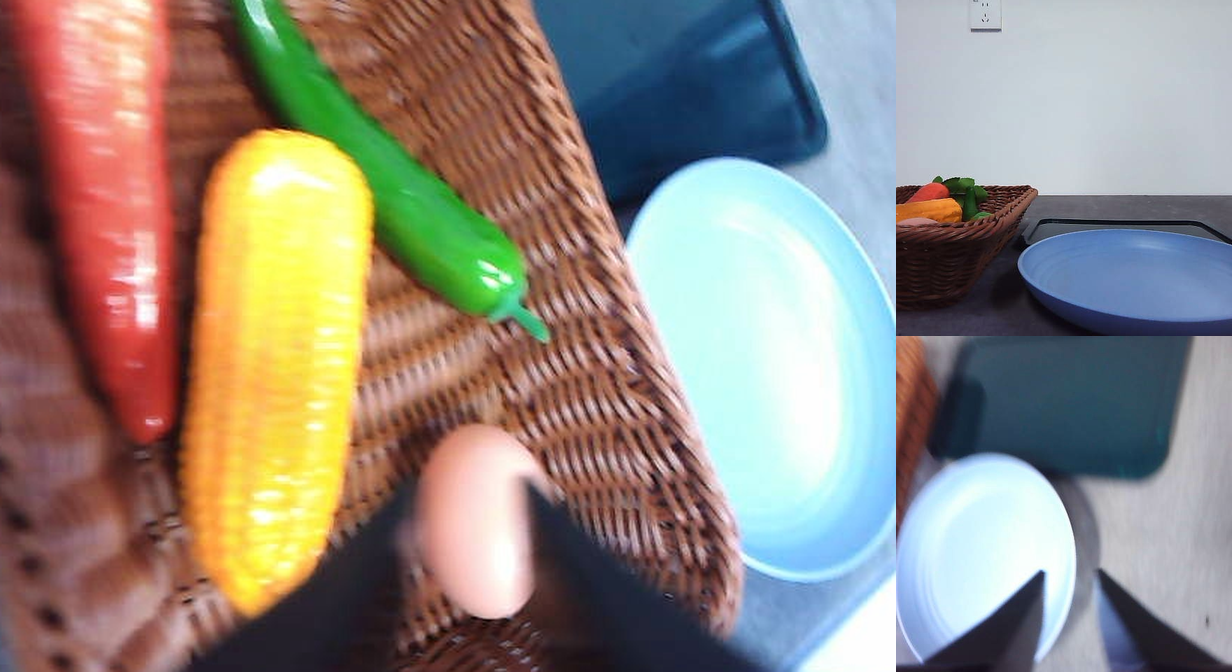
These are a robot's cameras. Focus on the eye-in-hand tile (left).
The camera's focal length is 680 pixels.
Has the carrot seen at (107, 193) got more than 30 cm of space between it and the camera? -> No.
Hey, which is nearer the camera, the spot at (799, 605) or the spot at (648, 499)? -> I'd say the spot at (648, 499).
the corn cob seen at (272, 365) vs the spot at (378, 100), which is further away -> I'd go with the spot at (378, 100).
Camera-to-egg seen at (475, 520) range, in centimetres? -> Roughly 20.6 cm.
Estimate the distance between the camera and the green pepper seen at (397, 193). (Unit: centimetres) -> Maybe 23.4 cm.
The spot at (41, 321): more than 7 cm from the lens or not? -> Yes.
